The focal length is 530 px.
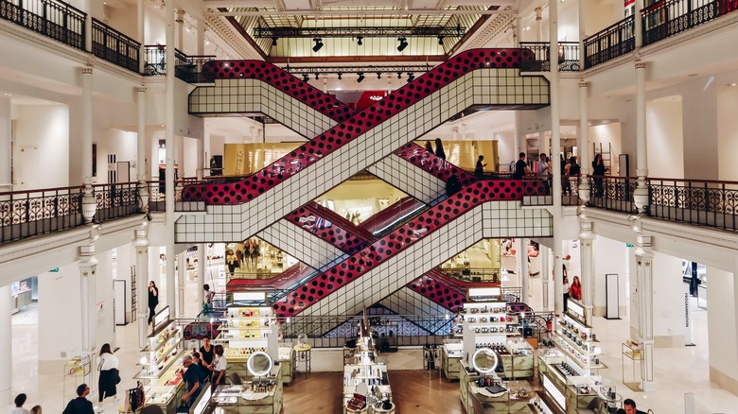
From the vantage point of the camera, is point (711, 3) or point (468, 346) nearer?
point (711, 3)

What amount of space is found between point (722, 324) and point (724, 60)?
235 inches

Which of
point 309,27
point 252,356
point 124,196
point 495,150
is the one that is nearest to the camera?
point 252,356

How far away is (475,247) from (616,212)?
904cm

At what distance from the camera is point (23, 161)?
43.9 ft

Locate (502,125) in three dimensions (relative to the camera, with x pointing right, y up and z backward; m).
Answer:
(5.79, 3.54, -22.75)

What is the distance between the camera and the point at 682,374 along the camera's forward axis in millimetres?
12023

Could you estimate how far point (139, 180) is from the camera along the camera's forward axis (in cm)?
1322

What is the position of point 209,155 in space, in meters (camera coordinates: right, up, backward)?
(-7.99, 2.58, -26.38)

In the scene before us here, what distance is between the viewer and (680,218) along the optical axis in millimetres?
10023

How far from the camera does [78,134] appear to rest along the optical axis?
44.0 ft

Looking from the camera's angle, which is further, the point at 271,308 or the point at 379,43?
the point at 379,43

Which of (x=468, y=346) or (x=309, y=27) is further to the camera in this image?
(x=309, y=27)

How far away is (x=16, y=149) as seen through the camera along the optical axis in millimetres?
13367

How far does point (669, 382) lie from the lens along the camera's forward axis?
11.6 m

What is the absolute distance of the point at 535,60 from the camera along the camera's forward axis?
1441cm

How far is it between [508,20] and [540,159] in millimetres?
5702

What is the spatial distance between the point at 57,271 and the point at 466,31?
17969 millimetres

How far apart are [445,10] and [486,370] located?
11.1 metres

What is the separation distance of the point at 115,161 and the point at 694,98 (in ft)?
53.8

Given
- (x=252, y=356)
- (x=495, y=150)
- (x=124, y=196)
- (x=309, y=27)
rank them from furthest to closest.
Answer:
(x=309, y=27)
(x=495, y=150)
(x=124, y=196)
(x=252, y=356)

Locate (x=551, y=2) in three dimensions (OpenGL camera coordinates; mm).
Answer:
(4557, 5125, -13172)

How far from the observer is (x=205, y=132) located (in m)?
22.5
